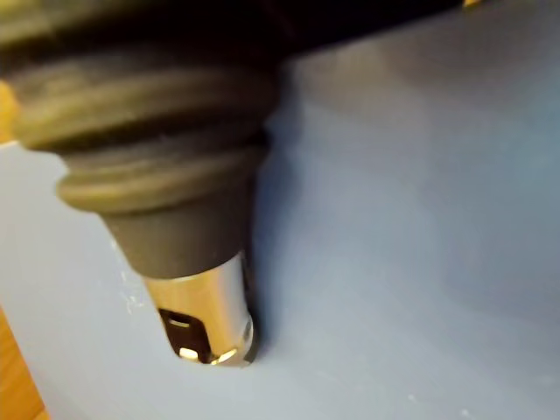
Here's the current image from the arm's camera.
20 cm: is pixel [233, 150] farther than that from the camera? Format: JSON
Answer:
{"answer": false}
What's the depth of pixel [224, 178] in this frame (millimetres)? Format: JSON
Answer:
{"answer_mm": 75}
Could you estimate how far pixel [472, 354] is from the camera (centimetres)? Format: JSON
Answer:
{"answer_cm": 13.1}
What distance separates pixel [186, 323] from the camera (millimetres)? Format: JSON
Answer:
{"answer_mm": 101}
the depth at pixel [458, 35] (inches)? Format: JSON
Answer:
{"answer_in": 3.2}
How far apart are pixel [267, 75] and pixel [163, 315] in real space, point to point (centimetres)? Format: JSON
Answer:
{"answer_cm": 9.1}
